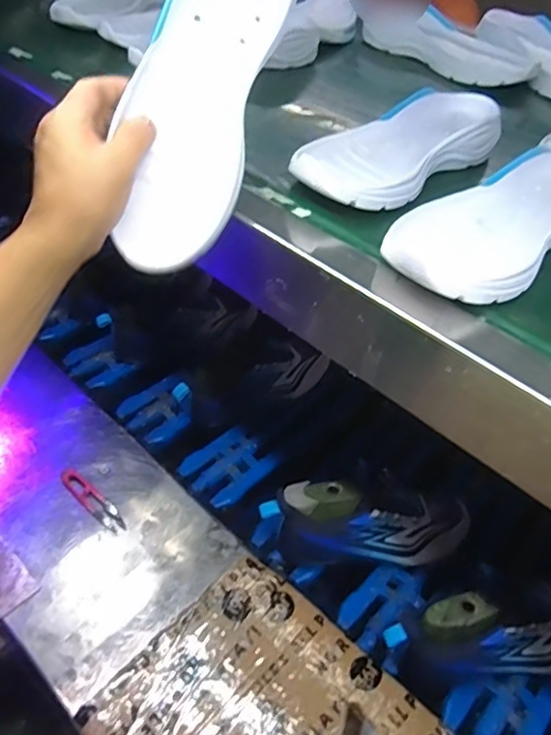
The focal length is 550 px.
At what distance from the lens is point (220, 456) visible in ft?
2.512

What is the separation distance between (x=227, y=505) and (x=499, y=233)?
47.5 cm

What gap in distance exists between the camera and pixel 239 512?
0.724 m

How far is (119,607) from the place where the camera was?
1.920ft

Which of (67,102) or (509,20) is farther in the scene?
(509,20)

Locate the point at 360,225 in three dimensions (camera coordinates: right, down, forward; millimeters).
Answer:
(69, -115, 451)

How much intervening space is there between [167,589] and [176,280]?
49.0cm

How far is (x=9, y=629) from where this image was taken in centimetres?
56.2

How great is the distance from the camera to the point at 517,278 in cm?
38.3

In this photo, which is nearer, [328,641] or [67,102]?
[67,102]

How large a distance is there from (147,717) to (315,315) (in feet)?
1.325

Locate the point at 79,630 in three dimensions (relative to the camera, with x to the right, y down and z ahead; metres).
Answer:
(-0.201, 0.270, 0.569)

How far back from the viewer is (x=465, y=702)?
585mm

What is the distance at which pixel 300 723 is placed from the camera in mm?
520

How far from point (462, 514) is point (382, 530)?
0.420 ft

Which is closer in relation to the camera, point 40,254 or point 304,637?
point 40,254

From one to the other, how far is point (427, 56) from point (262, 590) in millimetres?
716

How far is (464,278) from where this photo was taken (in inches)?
14.22

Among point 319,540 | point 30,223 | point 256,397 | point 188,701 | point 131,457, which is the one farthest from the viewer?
point 256,397

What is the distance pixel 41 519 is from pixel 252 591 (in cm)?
25.8

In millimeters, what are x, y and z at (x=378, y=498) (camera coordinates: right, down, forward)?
(118, 150, 633)

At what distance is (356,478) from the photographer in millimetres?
640

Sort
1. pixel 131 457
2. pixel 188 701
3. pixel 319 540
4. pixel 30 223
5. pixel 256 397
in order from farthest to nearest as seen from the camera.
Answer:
pixel 256 397, pixel 131 457, pixel 319 540, pixel 188 701, pixel 30 223
